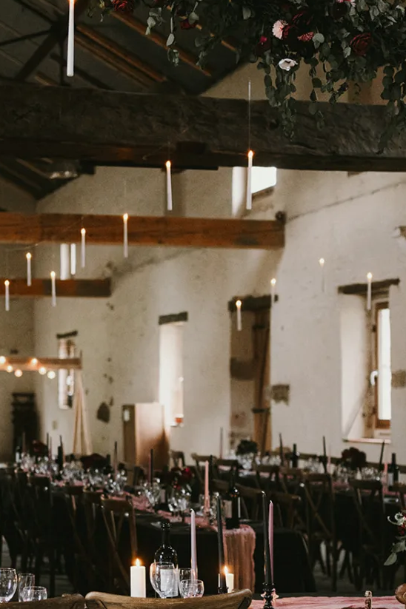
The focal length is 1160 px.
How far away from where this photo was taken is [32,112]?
740 centimetres

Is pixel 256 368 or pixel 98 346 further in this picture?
pixel 98 346

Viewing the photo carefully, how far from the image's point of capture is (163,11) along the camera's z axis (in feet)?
12.8

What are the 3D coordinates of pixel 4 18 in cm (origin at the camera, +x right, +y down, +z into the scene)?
(-267, -386, 1591)

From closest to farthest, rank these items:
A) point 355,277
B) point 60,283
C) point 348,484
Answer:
point 348,484 < point 355,277 < point 60,283

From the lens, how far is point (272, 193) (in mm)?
14119

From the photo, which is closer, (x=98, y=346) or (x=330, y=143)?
(x=330, y=143)

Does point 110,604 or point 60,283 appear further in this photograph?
point 60,283

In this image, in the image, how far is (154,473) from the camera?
11.0 m

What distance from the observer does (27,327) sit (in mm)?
24168

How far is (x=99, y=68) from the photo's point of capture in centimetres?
1616

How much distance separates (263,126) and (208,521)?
2.61m

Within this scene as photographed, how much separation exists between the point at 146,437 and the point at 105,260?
13.8 feet

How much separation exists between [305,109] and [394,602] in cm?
406

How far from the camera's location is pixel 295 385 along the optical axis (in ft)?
43.9

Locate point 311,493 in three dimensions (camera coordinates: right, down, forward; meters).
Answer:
(0.88, 1.53, 9.38)

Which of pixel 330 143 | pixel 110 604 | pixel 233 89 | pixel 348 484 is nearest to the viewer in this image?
pixel 110 604

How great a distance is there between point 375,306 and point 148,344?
6025 millimetres

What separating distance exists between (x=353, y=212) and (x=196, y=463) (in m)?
4.11

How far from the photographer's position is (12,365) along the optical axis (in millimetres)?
17050

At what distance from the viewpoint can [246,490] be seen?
8.01 meters

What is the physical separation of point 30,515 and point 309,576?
3126 mm

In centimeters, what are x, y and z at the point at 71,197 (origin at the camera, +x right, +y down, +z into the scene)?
(-239, -195, 2130)
